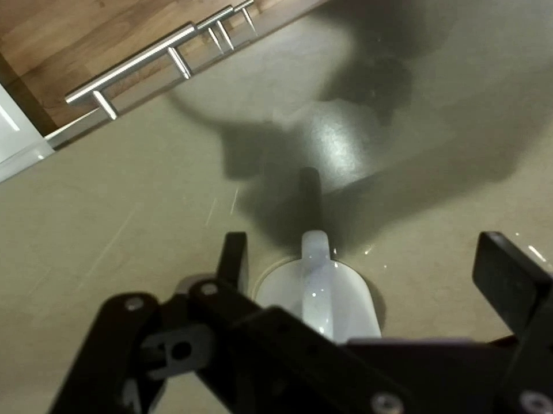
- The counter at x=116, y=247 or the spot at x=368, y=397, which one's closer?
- the spot at x=368, y=397
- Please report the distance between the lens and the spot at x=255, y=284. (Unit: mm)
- 289 mm
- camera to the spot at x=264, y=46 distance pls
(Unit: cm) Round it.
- 22 cm
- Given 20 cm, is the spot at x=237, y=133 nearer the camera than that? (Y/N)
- N
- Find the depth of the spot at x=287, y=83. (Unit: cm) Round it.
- 23 cm
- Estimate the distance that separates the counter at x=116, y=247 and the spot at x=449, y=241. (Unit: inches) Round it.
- 9 in
